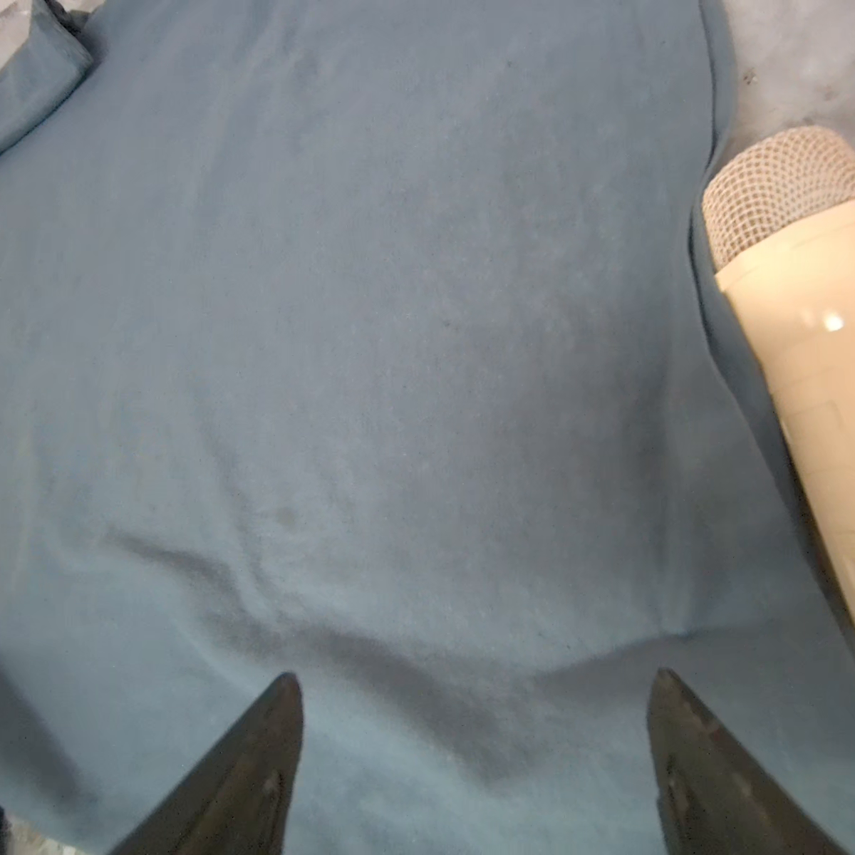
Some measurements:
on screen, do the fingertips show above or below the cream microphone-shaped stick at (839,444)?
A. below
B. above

A.

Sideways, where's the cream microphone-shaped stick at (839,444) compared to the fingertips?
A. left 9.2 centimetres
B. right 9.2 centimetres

B.

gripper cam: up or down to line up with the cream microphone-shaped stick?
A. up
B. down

A.

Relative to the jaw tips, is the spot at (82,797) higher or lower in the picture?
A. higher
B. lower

B.

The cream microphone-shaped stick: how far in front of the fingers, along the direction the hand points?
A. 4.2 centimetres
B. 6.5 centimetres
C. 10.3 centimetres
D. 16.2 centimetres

A.

